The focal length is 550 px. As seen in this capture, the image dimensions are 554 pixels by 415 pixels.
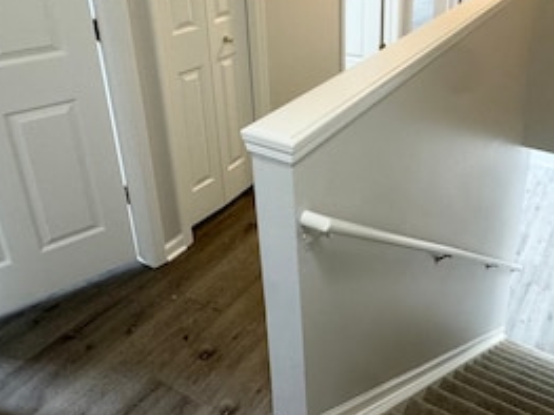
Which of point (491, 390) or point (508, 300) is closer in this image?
point (491, 390)

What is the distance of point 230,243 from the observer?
255 cm

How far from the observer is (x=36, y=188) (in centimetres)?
209

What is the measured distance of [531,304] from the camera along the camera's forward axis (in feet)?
14.3

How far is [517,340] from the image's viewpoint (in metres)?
4.16

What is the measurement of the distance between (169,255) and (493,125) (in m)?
1.63

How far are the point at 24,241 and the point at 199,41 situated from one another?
983 mm

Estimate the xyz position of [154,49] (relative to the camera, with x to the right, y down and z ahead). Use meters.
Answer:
(-0.44, -0.61, 2.05)

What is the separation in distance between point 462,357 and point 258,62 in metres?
1.87

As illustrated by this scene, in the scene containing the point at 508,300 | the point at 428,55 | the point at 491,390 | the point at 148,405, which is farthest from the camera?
the point at 508,300

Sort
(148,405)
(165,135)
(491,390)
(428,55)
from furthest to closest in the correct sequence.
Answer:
1. (491,390)
2. (165,135)
3. (148,405)
4. (428,55)

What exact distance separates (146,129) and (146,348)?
2.53 ft

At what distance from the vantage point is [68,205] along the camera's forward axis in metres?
2.18

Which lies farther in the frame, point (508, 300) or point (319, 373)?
point (508, 300)

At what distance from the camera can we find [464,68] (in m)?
1.95

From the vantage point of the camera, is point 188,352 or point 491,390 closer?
point 188,352

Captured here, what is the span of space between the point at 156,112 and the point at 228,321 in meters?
0.83

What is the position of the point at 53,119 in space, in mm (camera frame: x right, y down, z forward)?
(-755, -332, 2004)

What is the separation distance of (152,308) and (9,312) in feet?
1.63

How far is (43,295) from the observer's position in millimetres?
2289

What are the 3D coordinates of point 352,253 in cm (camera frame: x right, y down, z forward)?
(22, 11, 152)

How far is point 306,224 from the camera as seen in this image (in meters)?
1.20

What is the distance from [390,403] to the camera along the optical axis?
6.89 ft
